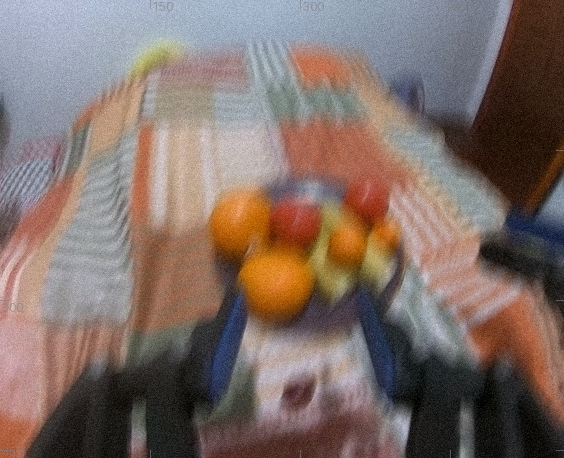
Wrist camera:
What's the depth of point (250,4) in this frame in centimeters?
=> 96.6 centimetres
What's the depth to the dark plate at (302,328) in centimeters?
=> 23.4 centimetres
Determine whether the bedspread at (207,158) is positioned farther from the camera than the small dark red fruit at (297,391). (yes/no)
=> Yes
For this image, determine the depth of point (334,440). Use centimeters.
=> 17.2 centimetres
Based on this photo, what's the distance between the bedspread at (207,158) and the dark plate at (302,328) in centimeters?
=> 27.0 centimetres
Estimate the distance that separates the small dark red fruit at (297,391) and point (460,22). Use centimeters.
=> 206.7 centimetres
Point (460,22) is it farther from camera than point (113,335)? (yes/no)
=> Yes
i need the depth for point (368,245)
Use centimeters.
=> 25.9 centimetres
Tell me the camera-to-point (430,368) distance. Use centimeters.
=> 6.3 centimetres
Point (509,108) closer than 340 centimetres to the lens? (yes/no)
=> Yes
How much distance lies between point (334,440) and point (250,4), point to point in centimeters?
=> 137.9 centimetres
